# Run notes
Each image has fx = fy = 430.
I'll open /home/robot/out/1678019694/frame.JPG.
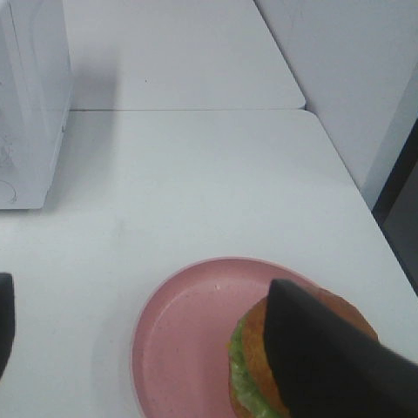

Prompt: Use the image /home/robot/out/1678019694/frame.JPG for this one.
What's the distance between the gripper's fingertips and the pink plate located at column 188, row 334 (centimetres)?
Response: 31.2 centimeters

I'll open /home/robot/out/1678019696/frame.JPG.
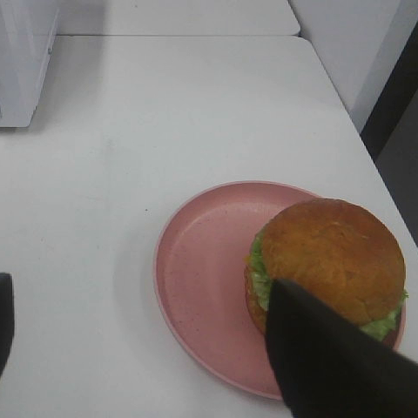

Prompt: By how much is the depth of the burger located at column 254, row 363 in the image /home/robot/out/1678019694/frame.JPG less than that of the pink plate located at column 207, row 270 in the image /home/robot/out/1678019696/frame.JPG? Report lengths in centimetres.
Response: 9.4 centimeters

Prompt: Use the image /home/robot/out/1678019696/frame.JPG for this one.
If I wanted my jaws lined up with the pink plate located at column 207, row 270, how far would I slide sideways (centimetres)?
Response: 6.1 centimeters right

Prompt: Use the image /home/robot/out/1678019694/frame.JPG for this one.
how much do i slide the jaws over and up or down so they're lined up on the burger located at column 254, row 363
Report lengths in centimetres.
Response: 7.8 centimeters right; 14.7 centimeters down

